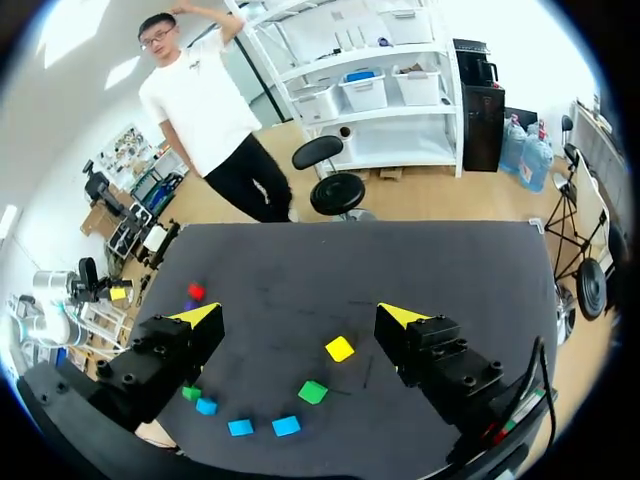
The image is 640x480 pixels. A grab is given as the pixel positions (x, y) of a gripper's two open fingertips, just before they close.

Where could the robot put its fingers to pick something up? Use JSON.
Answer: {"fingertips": [[303, 383], [331, 399]]}

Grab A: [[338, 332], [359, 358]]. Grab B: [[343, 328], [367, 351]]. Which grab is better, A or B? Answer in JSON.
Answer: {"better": "A", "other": "slips"}

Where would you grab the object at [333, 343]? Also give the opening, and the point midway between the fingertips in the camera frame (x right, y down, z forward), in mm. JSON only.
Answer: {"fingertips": [[329, 359], [355, 340]], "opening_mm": 53, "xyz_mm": [57, 189, 301]}

